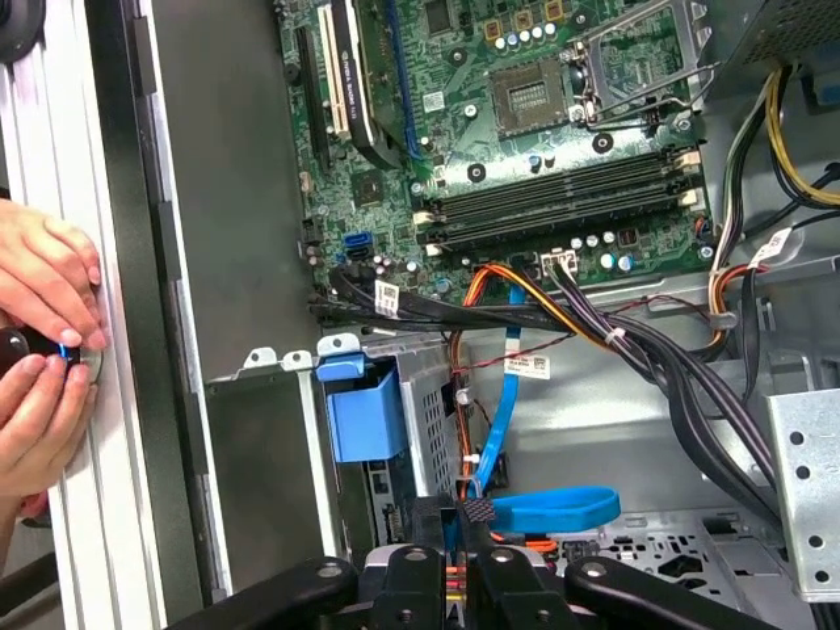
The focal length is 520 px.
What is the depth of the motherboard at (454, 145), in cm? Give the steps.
Real size ≈ 24.7 cm
Endpoints: (298, 156), (696, 128)
Size in the image = √((696 − 298)² + (156 − 128)²) = 399 px
Distance = focal length × real size ÷ size in the image = 520 × 24.7 ÷ 399 = 32.2 cm
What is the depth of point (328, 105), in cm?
34.1
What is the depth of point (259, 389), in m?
0.276
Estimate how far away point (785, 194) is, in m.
0.283
